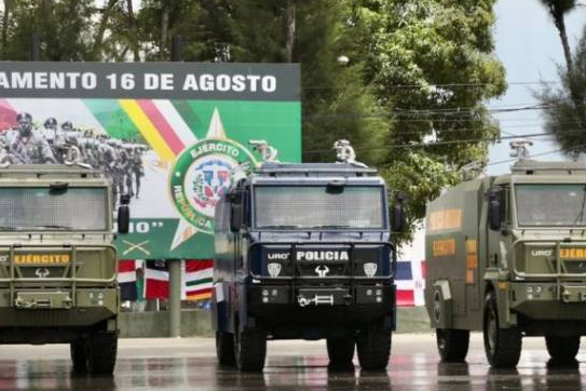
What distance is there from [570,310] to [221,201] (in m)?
5.48

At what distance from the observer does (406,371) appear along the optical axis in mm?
25616

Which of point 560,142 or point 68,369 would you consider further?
point 560,142

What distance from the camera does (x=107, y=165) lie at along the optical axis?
38507 millimetres

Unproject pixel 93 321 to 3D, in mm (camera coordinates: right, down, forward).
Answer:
(-2593, 1633, 24616)

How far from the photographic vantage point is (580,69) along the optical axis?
180ft

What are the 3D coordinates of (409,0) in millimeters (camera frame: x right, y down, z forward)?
(3639, -6081, 59389)

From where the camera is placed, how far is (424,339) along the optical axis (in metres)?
39.2

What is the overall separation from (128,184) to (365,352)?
1418 centimetres

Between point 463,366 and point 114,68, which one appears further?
point 114,68

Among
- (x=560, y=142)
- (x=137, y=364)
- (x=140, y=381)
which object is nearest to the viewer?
(x=140, y=381)

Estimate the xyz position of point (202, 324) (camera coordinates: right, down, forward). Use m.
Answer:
(-1.97, 2.80, 41.20)

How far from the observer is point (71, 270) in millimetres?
24449

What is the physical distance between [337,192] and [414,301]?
16751 mm

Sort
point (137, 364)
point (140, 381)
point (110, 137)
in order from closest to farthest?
point (140, 381)
point (137, 364)
point (110, 137)

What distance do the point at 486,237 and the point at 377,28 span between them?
33480 mm

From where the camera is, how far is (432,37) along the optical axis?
2311 inches

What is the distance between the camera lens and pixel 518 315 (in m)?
25.1

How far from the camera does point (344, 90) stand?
2026 inches

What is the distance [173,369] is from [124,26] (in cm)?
3096

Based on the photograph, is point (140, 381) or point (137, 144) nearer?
point (140, 381)

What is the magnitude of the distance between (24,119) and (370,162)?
14857 mm

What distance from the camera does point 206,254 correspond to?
39.2m
